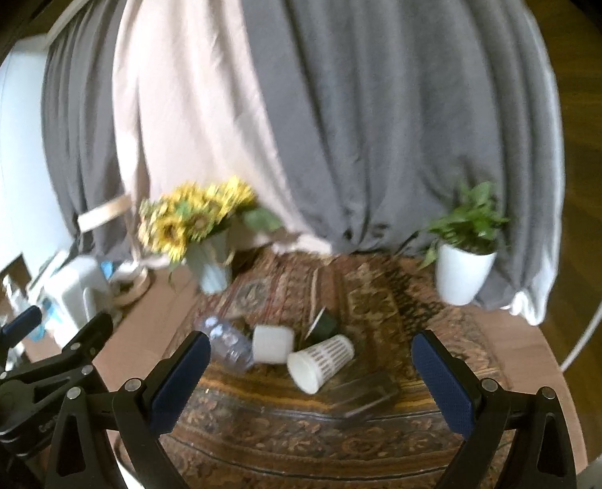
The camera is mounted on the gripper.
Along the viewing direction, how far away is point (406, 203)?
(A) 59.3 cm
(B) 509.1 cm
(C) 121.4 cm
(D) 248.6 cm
(A) 59.3 cm

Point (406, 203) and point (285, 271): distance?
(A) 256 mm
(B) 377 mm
(B) 377 mm

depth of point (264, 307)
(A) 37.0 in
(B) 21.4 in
(B) 21.4 in

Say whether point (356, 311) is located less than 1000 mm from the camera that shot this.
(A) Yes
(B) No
(A) Yes

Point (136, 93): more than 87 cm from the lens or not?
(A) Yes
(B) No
(B) No

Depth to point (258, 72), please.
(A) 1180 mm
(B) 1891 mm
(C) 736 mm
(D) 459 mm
(D) 459 mm

